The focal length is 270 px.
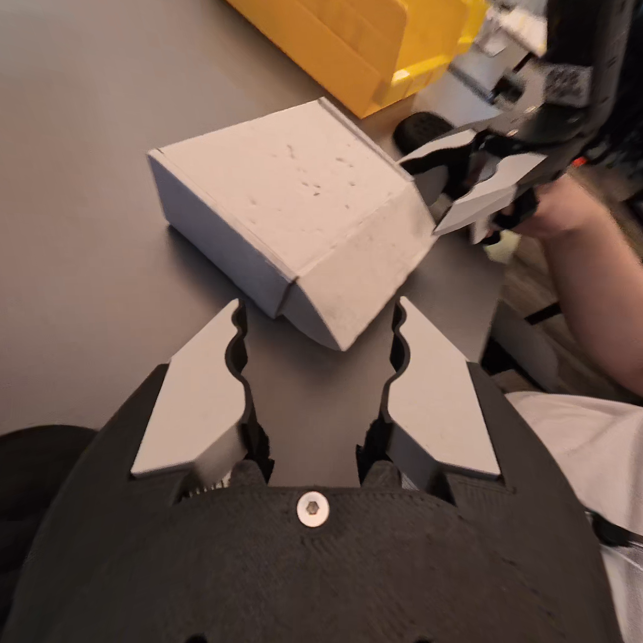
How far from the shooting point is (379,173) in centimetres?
20.7

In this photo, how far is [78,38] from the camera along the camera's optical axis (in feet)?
0.754

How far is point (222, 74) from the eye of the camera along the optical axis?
0.279 metres

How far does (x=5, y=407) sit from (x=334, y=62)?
419 millimetres

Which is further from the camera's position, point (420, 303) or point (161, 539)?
point (420, 303)

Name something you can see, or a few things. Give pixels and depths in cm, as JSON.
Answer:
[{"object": "yellow bin", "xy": [348, 45], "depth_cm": 29.2}, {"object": "white mailer box", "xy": [278, 195], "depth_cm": 16.3}]

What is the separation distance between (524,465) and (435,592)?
3.6 cm

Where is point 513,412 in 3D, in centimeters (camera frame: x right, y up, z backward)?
(5.2, -2.4, -7.3)

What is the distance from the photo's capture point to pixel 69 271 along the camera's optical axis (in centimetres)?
15.6

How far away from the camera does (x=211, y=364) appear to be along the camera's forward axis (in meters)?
0.089

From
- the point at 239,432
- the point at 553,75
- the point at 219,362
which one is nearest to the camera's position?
the point at 239,432

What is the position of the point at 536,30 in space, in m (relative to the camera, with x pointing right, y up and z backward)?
(0.846, 1.146, -1.063)

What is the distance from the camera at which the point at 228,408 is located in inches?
2.93

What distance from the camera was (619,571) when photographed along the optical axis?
0.175m

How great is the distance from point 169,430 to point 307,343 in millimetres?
126

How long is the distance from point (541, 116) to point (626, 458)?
0.298 metres

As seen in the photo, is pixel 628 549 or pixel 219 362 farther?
pixel 628 549

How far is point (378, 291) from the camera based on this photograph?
17.9 centimetres
